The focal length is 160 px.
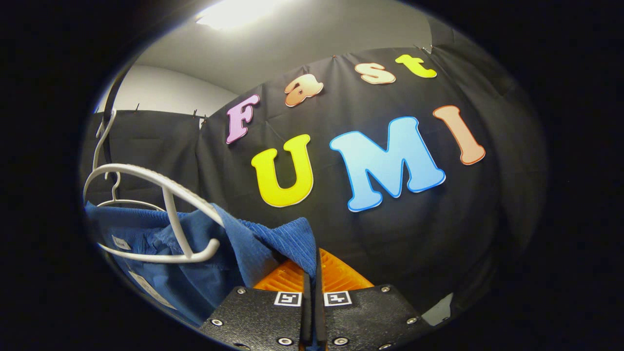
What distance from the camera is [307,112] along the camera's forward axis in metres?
0.635

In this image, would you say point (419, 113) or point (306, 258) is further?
point (419, 113)

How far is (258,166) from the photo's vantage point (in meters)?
0.676

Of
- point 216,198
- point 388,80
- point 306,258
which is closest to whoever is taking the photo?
point 306,258

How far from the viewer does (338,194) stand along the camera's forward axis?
0.522 m

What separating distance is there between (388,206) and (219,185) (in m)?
0.829

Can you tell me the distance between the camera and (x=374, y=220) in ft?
1.498

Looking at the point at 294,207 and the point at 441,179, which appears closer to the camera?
the point at 441,179

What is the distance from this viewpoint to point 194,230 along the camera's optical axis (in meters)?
0.120

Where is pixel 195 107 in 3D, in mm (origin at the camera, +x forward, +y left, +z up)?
(1311, 1452, 995)

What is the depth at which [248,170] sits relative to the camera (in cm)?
69.7

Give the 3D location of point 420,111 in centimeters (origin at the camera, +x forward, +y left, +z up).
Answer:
(44.5, -41.4, 29.5)

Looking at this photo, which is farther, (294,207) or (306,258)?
(294,207)

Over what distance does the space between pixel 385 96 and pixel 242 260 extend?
2.322 ft

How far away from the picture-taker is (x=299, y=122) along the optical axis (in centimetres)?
64.1

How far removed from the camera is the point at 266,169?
0.655m

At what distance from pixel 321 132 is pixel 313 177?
203 millimetres

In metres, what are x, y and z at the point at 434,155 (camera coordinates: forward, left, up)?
(0.409, -0.413, 0.093)

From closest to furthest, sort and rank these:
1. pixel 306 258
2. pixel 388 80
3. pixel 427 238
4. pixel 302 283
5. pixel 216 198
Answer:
pixel 302 283 < pixel 306 258 < pixel 427 238 < pixel 388 80 < pixel 216 198

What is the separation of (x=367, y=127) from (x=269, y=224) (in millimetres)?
576

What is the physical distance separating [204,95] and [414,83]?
2.299 m

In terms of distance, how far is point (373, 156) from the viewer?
1.603 feet

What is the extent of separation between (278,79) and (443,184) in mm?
1040
